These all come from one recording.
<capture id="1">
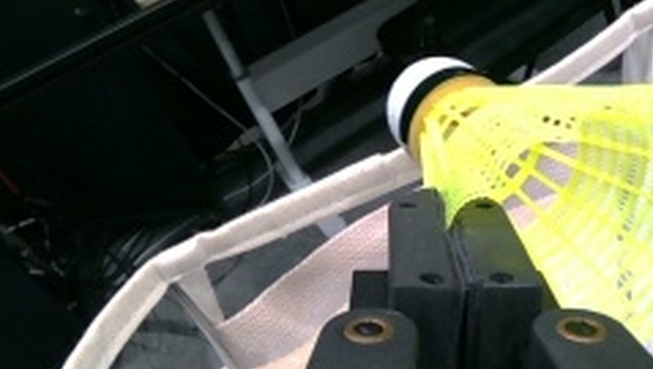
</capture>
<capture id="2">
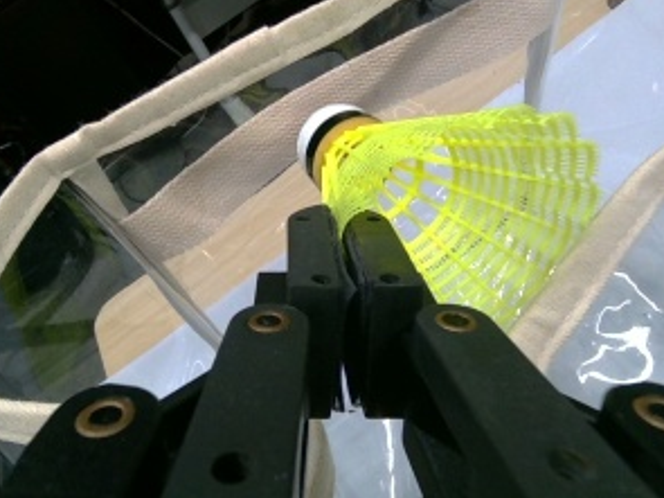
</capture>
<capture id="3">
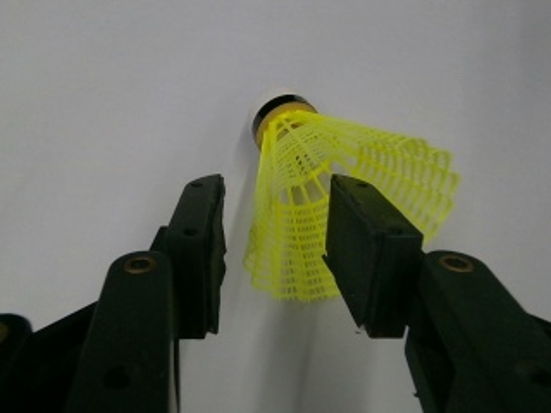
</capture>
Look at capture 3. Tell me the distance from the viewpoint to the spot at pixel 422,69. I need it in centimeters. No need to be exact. 18 cm
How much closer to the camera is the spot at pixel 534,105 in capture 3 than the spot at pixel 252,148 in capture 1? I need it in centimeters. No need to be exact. 188 cm
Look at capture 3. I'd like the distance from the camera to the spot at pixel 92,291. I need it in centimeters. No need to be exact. 14 cm
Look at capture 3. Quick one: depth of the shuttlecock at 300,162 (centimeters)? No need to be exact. 12 cm
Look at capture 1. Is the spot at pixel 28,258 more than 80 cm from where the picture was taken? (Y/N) Y
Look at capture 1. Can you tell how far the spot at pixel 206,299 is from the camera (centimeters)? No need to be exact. 20 cm
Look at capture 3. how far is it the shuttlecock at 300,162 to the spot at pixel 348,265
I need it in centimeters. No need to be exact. 5 cm
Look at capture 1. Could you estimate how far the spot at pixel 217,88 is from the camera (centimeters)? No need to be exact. 186 cm
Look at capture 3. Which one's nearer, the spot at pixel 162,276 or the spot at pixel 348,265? the spot at pixel 162,276
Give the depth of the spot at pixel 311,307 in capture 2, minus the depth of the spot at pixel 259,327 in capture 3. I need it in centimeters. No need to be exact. -5 cm
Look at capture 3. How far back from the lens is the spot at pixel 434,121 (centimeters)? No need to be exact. 16 cm
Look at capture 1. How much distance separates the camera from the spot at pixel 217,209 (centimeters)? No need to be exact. 178 cm
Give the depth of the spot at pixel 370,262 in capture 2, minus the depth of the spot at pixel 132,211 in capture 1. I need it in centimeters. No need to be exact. -176 cm
